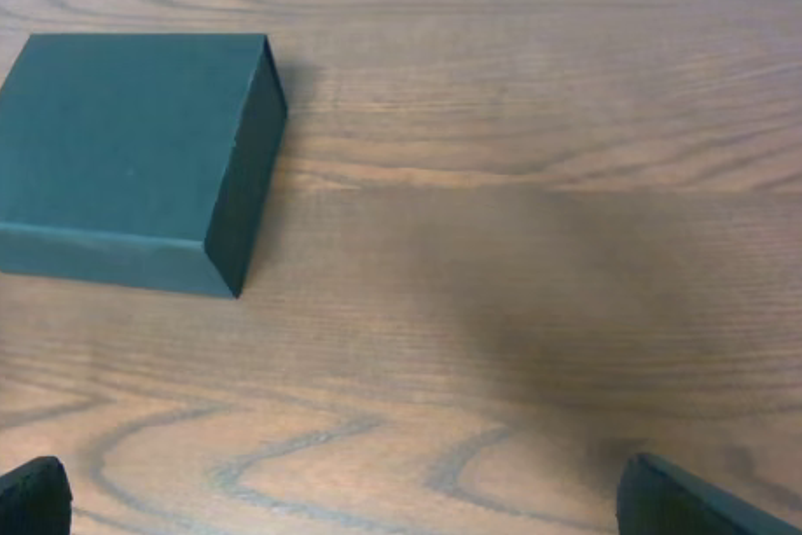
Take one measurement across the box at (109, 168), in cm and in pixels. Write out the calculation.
True span: about 18.8 cm
Endpoints: (97, 280), (124, 35)
Apparent span = sqrt((124 - 97)^2 + (280 - 35)^2) = 246 px
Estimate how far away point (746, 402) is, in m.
0.341
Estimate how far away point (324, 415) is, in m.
0.373
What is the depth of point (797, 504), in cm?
31.5
